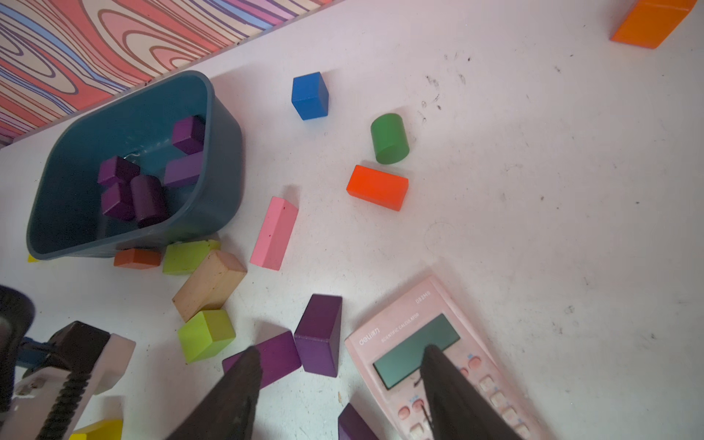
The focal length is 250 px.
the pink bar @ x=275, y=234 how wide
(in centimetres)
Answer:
2.8 cm
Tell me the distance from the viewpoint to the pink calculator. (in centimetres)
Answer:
17.7 cm
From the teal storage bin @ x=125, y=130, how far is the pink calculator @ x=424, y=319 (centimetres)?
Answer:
40.7 cm
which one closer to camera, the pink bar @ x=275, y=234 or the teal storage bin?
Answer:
The pink bar
